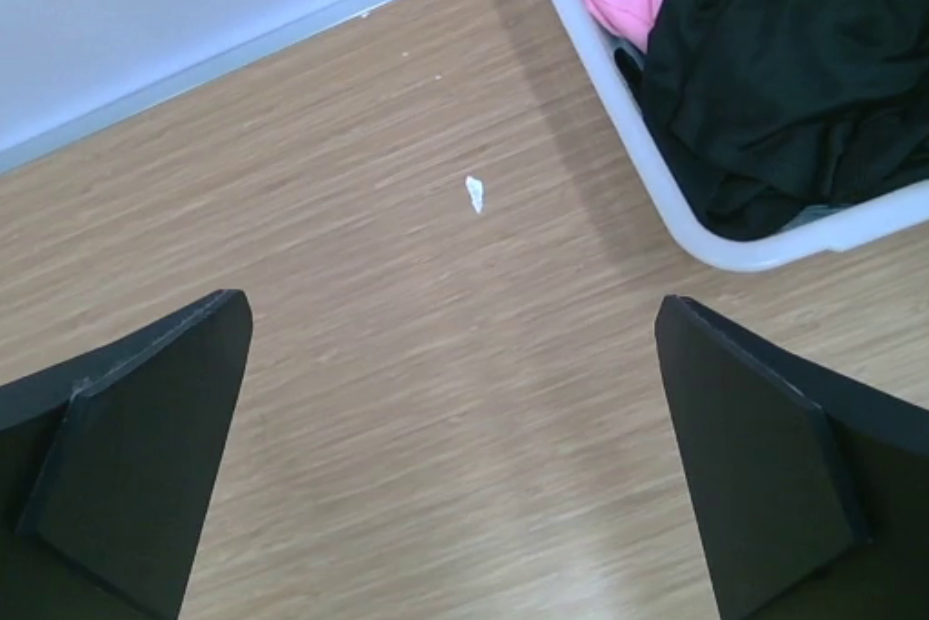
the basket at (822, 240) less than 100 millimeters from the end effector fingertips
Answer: no
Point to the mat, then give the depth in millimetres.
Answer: I can't find the mat in this picture.
